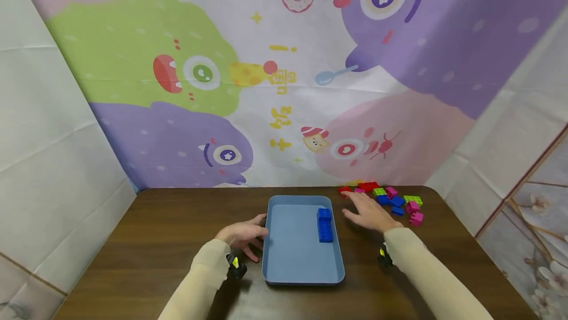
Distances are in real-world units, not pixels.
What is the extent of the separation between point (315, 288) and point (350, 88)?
51.1cm

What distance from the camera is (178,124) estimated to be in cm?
57.6

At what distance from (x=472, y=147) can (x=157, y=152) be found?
864 millimetres

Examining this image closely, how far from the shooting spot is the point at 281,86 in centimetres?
50.0

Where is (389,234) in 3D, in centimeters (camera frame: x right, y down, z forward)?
(22.6, 17.9, 48.7)

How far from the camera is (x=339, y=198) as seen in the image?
770mm

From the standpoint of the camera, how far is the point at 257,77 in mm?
477

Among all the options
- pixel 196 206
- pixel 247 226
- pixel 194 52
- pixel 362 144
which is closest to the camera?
pixel 194 52

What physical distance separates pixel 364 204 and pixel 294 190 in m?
0.262

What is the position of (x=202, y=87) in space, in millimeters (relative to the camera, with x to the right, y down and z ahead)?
(-192, -186, 510)

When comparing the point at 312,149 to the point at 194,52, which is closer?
the point at 194,52

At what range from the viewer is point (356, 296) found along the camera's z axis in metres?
0.503

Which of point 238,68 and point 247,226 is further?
point 247,226

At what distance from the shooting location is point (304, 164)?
0.662m

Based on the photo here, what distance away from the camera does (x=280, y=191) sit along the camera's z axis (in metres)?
0.771

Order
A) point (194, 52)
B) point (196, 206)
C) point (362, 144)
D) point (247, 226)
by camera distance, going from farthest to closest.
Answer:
point (196, 206) > point (362, 144) > point (247, 226) > point (194, 52)

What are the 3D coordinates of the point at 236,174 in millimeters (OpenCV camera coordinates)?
(-162, 52, 724)

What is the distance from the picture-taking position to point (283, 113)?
54.4 cm

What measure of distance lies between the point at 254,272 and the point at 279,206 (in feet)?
0.696

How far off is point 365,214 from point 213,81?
50.3cm

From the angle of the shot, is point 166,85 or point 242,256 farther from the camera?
point 242,256

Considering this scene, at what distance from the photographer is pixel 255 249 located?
0.562 meters

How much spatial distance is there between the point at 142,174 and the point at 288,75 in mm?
569
